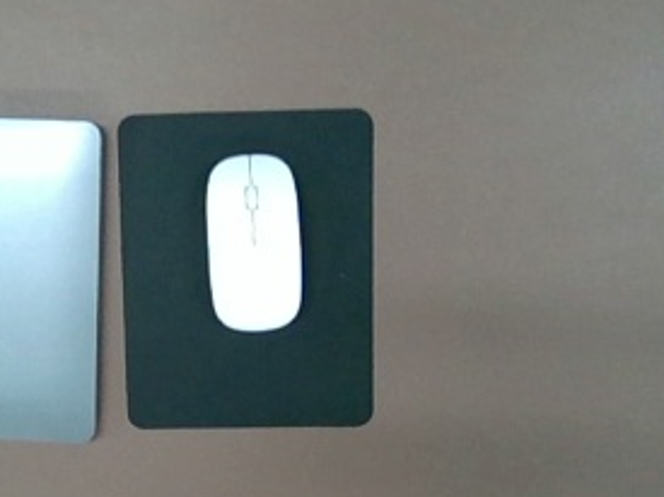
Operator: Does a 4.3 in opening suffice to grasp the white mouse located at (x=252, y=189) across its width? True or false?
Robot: true
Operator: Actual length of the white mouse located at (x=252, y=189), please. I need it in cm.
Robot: Around 11.2 cm, longest side.
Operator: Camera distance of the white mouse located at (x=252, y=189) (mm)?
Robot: I'd estimate 589 mm.
